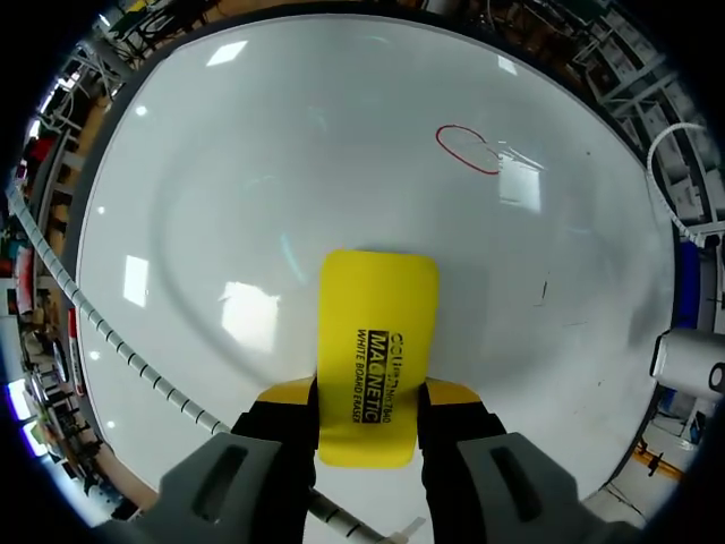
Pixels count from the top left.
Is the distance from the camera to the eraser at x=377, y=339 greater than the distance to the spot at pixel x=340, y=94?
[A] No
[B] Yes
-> A
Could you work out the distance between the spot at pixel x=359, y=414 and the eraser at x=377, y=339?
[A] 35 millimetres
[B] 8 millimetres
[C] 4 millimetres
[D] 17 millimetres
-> A
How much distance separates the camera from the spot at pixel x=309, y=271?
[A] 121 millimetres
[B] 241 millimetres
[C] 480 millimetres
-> A
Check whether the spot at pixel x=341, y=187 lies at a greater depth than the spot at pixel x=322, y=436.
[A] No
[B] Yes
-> B
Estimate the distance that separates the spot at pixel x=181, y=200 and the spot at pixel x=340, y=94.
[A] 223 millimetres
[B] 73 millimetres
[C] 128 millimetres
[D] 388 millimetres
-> C
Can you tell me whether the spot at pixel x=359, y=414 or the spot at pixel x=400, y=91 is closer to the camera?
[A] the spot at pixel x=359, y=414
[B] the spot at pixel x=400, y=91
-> A
